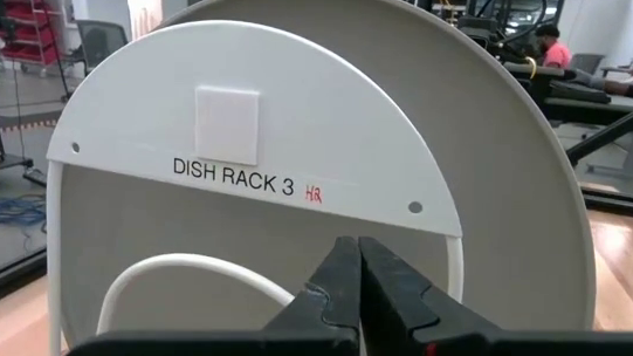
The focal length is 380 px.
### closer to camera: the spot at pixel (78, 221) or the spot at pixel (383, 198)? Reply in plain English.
For the spot at pixel (78, 221) versus the spot at pixel (383, 198), closer to the camera is the spot at pixel (383, 198).

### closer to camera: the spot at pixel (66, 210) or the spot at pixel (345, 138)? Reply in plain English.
For the spot at pixel (66, 210) versus the spot at pixel (345, 138), closer to the camera is the spot at pixel (345, 138).

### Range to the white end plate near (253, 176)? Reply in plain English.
From the lens, the white end plate near (253, 176) is about 0.137m away.

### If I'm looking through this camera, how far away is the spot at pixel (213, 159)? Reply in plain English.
The distance between the lens and the spot at pixel (213, 159) is 0.139m.

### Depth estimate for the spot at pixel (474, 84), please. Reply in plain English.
The estimated depth of the spot at pixel (474, 84) from the camera is 0.147m.

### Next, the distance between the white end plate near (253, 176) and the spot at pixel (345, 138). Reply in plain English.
The white end plate near (253, 176) and the spot at pixel (345, 138) are 0.036m apart.

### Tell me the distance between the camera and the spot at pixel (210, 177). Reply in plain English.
In camera coordinates, the spot at pixel (210, 177) has a depth of 0.141m.

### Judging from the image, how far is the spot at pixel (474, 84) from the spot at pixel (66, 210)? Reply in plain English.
The Euclidean distance from the spot at pixel (474, 84) to the spot at pixel (66, 210) measures 0.188m.

